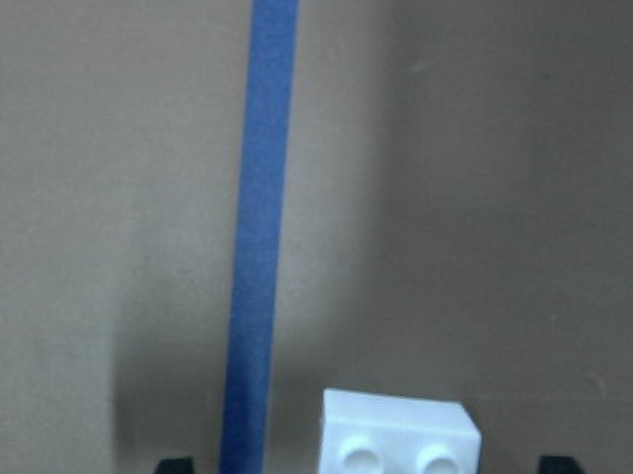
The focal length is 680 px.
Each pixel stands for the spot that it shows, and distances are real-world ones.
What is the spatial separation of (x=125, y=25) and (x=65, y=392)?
0.088 meters

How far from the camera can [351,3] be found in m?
0.153

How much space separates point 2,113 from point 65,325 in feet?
0.170

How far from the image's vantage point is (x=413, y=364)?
161 millimetres

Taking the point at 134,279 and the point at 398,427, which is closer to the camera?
the point at 398,427

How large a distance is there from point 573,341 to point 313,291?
0.203 feet

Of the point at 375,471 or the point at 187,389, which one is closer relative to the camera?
the point at 375,471

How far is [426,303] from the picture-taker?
0.522 ft

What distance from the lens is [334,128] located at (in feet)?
0.511

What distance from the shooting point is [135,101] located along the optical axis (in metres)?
0.157

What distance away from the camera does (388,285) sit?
159 millimetres

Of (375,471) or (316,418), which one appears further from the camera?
(316,418)

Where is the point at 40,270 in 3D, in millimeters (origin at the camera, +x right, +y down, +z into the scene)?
(-66, 8, 162)

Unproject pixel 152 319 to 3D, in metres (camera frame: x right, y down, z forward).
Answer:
(-0.039, 0.020, 0.162)

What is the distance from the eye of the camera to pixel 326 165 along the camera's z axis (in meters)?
0.157

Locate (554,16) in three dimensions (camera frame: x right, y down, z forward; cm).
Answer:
(5.3, -5.0, 15.2)

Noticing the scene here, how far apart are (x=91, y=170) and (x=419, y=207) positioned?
7.7cm

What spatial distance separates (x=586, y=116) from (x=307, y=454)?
10.2 centimetres

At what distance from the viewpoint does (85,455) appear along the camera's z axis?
16.6cm

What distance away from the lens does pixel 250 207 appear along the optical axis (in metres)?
0.159

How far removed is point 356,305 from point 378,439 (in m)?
0.032
